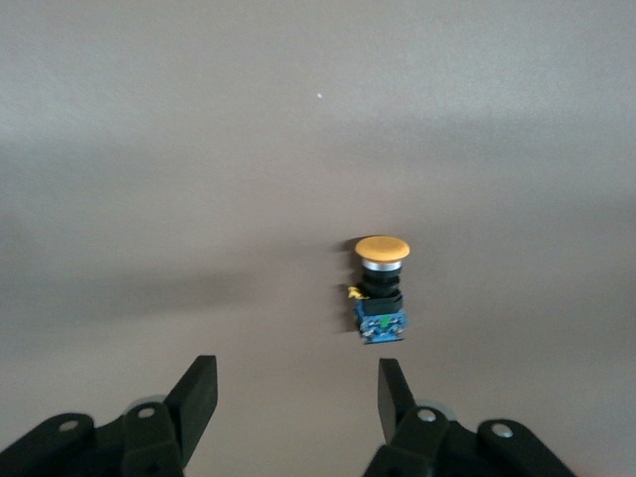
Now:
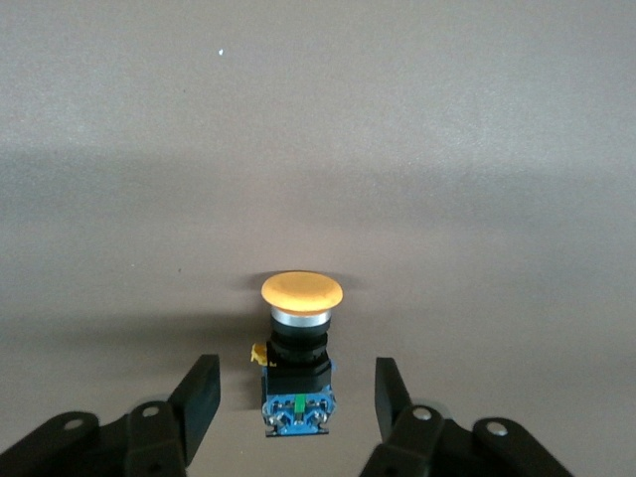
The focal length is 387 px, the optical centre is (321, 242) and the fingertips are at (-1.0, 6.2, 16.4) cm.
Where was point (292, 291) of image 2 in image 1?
[376, 248]
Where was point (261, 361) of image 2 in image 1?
[358, 296]
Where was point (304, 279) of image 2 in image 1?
[383, 241]
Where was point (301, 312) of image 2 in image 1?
[383, 261]
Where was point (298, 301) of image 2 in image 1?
[381, 254]
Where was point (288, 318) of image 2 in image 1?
[374, 265]
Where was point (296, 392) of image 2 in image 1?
[383, 313]
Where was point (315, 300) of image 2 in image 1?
[392, 253]
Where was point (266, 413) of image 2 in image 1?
[363, 329]
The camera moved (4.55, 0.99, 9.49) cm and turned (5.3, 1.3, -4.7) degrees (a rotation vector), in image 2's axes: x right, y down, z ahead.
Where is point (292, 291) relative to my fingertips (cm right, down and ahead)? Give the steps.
Same point in image 1: (376, 248)
Lens distortion: small
With the camera's turn undone = (376, 248) rotated by (-5.3, -1.3, 4.7) degrees = (365, 288)
Disparity in x = 365 - 292 = 73 px
Pixels from centre = 365 - 321 = 44 px
Depth = (focal length × move right - pixels from centre × move ahead) / disparity = (387 × 4.55 - 44 × 9.49) / 73 = (1760.85 - 417.56) / 73 = 1343.29 / 73 = 18.4 cm
Right of the camera = (x - centre x) × depth / focal length = (292 - 321) × 18.4 / 387 = -1.4 cm
Down from the camera = (y - centre y) × depth / focal length = (291 - 242) × 18.4 / 387 = 2.3 cm
From the fingertips = (right, down, depth) - fingertips = (-1.4, 2.3, 18.4) - (-1.0, 6.2, 16.4) = (-0.4, -3.9, 2.0) cm
Is that point where the fingertips would close? no
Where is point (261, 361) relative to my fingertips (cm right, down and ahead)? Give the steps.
Same point in image 1: (358, 296)
Lens distortion: small
With the camera's turn undone = (358, 296) rotated by (-5.3, -1.3, 4.7) degrees = (344, 335)
Disparity in x = 344 - 261 = 83 px
Pixels from centre = 344 - 321 = 23 px
Depth = (focal length × move right - pixels from centre × move ahead) / disparity = (387 × 4.55 - 23 × 9.49) / 83 = (1760.85 - 218.27) / 83 = 1542.58 / 83 = 18.6 cm
Right of the camera = (x - centre x) × depth / focal length = (261 - 321) × 18.6 / 387 = -2.9 cm
Down from the camera = (y - centre y) × depth / focal length = (361 - 242) × 18.6 / 387 = 5.7 cm
From the fingertips = (right, down, depth) - fingertips = (-2.9, 5.7, 18.6) - (-1.0, 6.2, 16.4) = (-1.9, -0.5, 2.2) cm
Is that point where the fingertips would close? no
